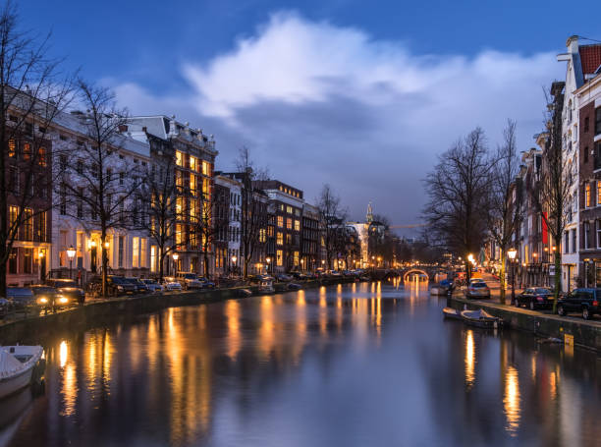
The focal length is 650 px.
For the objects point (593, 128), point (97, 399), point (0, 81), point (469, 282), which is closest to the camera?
point (97, 399)

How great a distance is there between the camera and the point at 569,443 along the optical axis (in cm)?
1505

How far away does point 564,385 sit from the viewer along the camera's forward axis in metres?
22.5

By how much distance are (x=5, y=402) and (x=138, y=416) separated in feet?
13.1

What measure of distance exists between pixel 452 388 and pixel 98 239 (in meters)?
59.8

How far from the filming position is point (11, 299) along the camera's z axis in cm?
3597

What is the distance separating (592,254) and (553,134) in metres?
20.5

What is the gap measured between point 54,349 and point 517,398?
20.0 metres

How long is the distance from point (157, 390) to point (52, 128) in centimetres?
4794

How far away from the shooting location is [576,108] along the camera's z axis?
196 feet

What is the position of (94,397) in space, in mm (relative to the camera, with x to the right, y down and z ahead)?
(-6165, 5209, 19625)

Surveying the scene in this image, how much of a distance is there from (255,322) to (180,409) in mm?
27715

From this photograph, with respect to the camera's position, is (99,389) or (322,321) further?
(322,321)

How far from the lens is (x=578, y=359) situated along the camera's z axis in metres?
28.2

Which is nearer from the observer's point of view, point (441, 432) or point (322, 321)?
point (441, 432)

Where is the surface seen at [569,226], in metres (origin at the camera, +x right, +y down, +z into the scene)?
(25.89, 0.28, 63.12)

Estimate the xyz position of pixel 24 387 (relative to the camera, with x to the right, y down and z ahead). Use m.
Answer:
(-8.26, 4.90, 19.58)

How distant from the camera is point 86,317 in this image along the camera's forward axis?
129 feet

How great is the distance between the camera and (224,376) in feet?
77.0

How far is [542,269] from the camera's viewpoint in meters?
77.5

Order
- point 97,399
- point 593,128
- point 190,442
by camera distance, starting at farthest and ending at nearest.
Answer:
1. point 593,128
2. point 97,399
3. point 190,442

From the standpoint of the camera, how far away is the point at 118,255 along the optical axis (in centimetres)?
7938

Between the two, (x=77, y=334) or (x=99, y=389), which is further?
(x=77, y=334)
